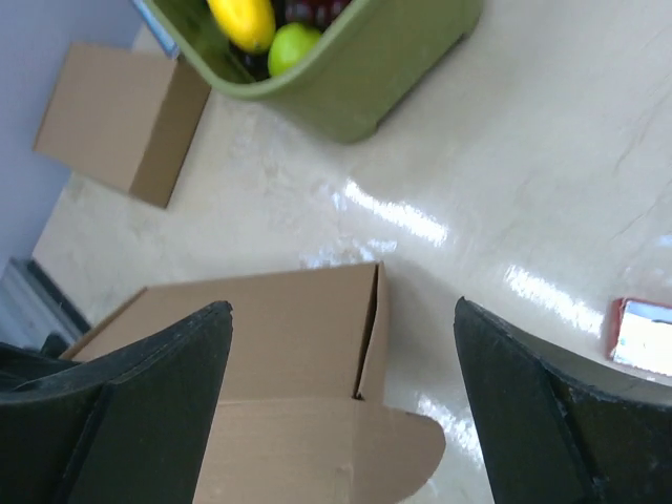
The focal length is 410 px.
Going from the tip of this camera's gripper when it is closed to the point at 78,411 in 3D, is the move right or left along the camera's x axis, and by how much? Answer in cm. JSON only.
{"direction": "left", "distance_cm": 4.1}

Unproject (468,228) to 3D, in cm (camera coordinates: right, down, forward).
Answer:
(12.0, -2.9, 39.8)

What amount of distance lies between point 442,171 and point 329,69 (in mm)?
160

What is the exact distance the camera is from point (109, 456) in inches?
2.89

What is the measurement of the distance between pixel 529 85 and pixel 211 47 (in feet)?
1.031

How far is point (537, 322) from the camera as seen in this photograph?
1.187 feet

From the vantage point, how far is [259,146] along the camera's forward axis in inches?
20.60

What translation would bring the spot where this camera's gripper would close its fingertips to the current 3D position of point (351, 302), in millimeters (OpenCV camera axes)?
(7, 18, 183)

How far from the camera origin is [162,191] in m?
0.564

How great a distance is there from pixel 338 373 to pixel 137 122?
18.20 inches

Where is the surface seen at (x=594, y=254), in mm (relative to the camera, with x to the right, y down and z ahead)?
(214, -3, 350)

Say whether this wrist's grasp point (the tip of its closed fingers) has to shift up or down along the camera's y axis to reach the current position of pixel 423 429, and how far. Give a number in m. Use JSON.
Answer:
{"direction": "down", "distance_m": 0.077}

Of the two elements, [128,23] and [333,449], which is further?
[128,23]

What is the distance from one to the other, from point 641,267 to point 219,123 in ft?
1.662

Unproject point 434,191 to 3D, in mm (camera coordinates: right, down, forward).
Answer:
(91, -68, 418)

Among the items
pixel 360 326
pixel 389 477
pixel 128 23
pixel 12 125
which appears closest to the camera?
pixel 389 477

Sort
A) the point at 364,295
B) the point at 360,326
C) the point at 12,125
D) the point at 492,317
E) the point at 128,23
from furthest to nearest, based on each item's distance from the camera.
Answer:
the point at 128,23
the point at 12,125
the point at 364,295
the point at 360,326
the point at 492,317

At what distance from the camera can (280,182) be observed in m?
0.502

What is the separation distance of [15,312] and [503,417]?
2.829 ft

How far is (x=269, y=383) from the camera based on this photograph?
0.259 meters

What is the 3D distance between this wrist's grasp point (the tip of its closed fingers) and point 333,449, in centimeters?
10.8

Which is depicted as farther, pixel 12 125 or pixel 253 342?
pixel 12 125

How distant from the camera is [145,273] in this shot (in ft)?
1.910

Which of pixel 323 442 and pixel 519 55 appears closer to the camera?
pixel 323 442

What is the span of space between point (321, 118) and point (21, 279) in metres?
0.657

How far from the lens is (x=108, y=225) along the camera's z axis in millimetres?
631

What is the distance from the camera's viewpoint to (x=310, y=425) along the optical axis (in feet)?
0.747
